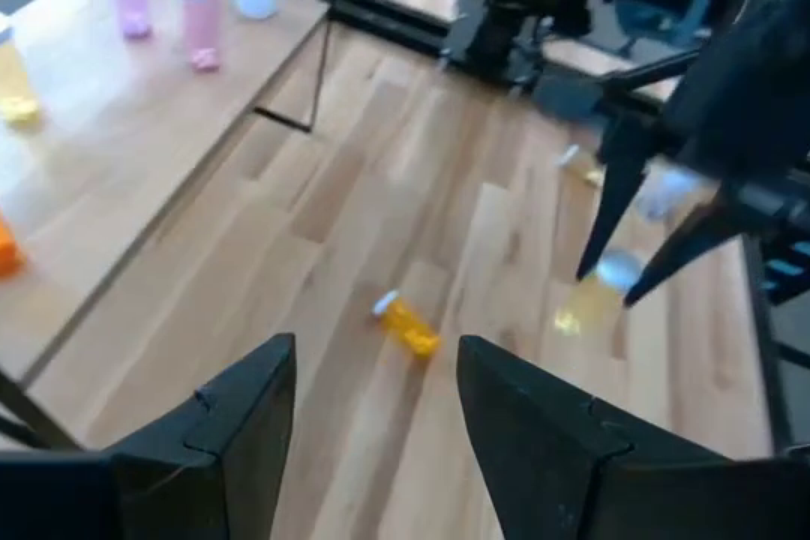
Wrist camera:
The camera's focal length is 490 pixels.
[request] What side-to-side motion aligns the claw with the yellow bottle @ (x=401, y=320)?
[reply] 0.040 metres right
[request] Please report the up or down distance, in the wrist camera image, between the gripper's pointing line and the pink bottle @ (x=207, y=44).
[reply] 0.095 metres up
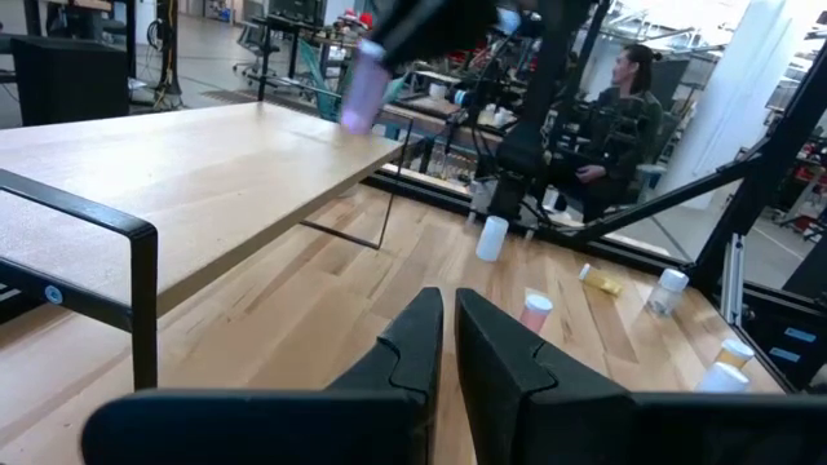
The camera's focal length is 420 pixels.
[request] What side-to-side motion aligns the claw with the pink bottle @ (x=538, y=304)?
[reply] 0.107 metres right
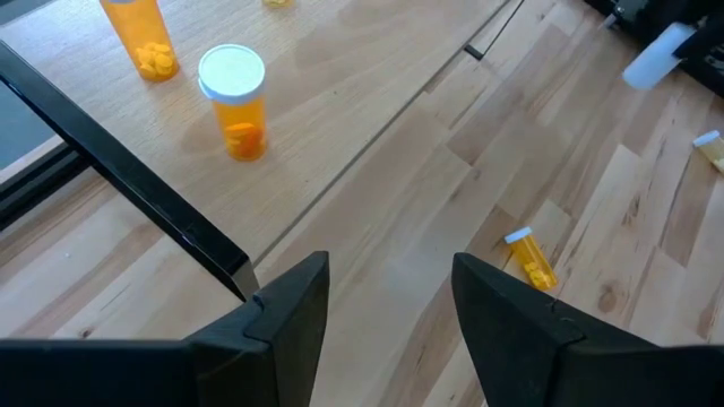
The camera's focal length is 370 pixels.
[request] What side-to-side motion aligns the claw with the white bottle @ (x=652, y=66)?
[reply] 0.278 metres right
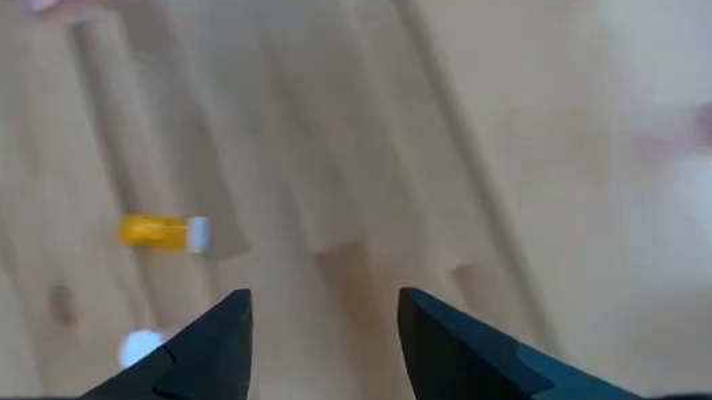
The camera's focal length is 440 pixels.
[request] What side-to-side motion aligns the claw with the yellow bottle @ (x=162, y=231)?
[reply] 0.107 metres left
